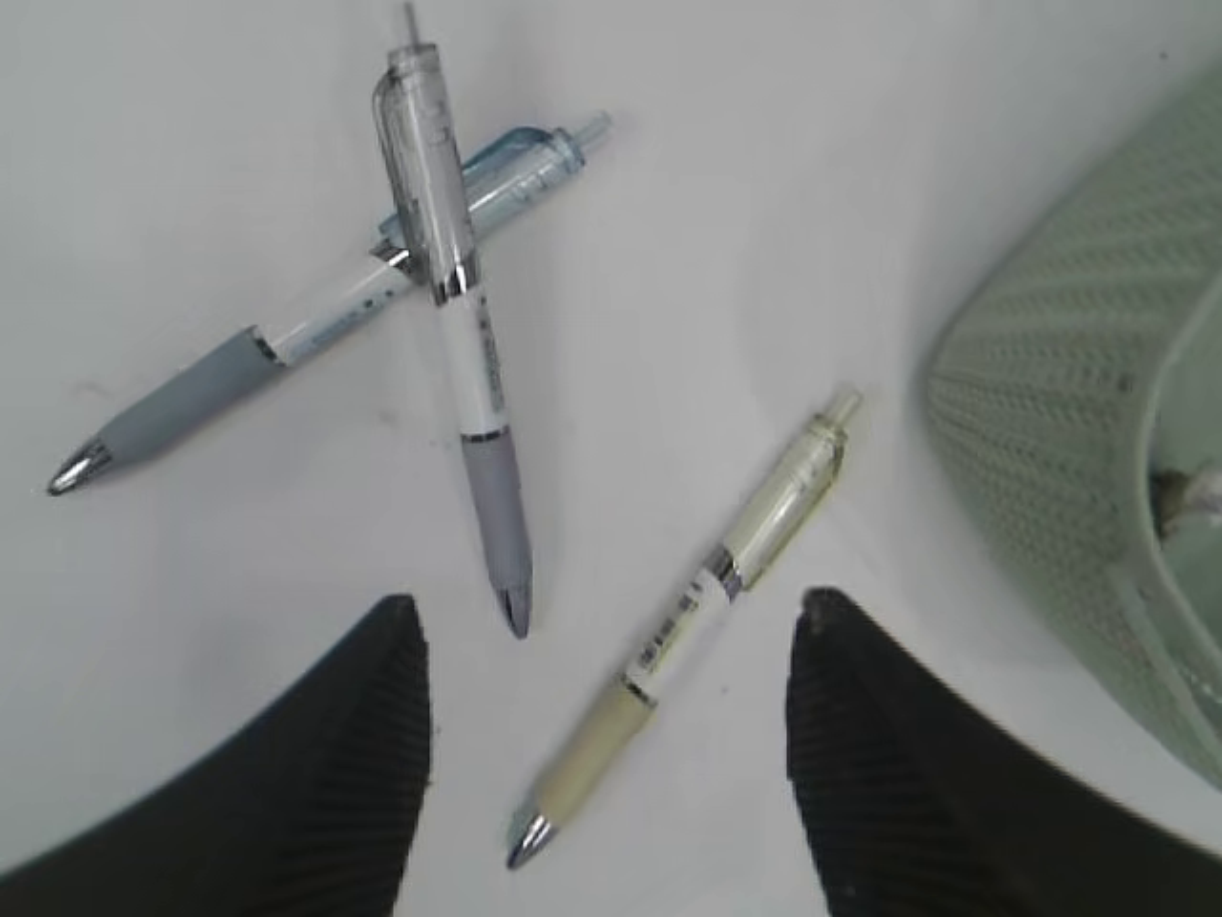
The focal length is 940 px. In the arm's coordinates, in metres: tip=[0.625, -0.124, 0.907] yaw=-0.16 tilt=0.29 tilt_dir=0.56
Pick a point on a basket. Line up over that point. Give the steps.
Basket: pixel (1089, 461)
Where the gripper would land: (500, 428)
Gap right in the picture: about 0.100 m
Gap up in the picture: about 0.005 m (measured in the arm's xy plane; from this camera angle, the point appears below the landing spot)
Picture right, in the arm's axes = (cos(yaw), sin(yaw)) = (cos(-0.16), sin(-0.16)) = (0.987, -0.159)
Picture up, in the arm's axes = (-sin(yaw), cos(yaw)) = (0.159, 0.987)
Move = gap right * picture right + gap up * picture up = 0.100 * (0.987, -0.159) + 0.005 * (0.159, 0.987) = (0.099, -0.011) m
Goal = tip + move = (0.625, -0.124) + (0.099, -0.011) = (0.724, -0.135) m
Distance to move = sqrt(0.099^2 + (-0.011)^2) = 0.100 m
Lined up before the move (within 0.02 m)? 0.100 >= 0.02, so no
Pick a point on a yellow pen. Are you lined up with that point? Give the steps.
Yellow pen: pixel (697, 612)
Where the gripper would land: (500, 428)
Gap right in the picture: about 0.049 m
Gap up in the picture: about -0.052 m
Picture right, in the arm's axes = (cos(yaw), sin(yaw)) = (cos(-0.16), sin(-0.16)) = (0.987, -0.159)
Picture up, in the arm's axes = (-sin(yaw), cos(yaw)) = (0.159, 0.987)
Move = gap right * picture right + gap up * picture up = 0.049 * (0.987, -0.159) + (-0.052) * (0.159, 0.987) = (0.040, -0.059) m
Goal = tip + move = (0.625, -0.124) + (0.040, -0.059) = (0.665, -0.183) m
Distance to move = sqrt(0.040^2 + (-0.059)^2) = 0.071 m
Lined up (within 0.02 m)? 0.071 >= 0.02, so no
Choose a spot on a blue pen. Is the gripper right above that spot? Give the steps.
Blue pen: pixel (316, 316)
Where the gripper would land: (500, 428)
Gap right in the picture: about -0.040 m
Gap up in the picture: about 0.026 m
Picture right, in the arm's axes = (cos(yaw), sin(yaw)) = (cos(-0.16), sin(-0.16)) = (0.987, -0.159)
Picture up, in the arm's axes = (-sin(yaw), cos(yaw)) = (0.159, 0.987)
Move = gap right * picture right + gap up * picture up = -0.040 * (0.987, -0.159) + 0.026 * (0.159, 0.987) = (-0.035, 0.032) m
Goal = tip + move = (0.625, -0.124) + (-0.035, 0.032) = (0.590, -0.092) m
Distance to move = sqrt((-0.035)^2 + 0.032^2) = 0.047 m
Lined up (within 0.02 m)? 0.047 >= 0.02, so no
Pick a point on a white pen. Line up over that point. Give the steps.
White pen: pixel (455, 325)
Where the gripper would land: (500, 428)
Gap right in the picture: about -0.010 m
Gap up in the picture: about 0.024 m
Picture right, in the arm's axes = (cos(yaw), sin(yaw)) = (cos(-0.16), sin(-0.16)) = (0.987, -0.159)
Picture up, in the arm's axes = (-sin(yaw), cos(yaw)) = (0.159, 0.987)
Move = gap right * picture right + gap up * picture up = -0.010 * (0.987, -0.159) + 0.024 * (0.159, 0.987) = (-0.006, 0.025) m
Goal = tip + move = (0.625, -0.124) + (-0.006, 0.025) = (0.619, -0.099) m
Distance to move = sqrt((-0.006)^2 + 0.025^2) = 0.026 m
Lined up before the move (within 0.02 m)? 0.026 >= 0.02, so no
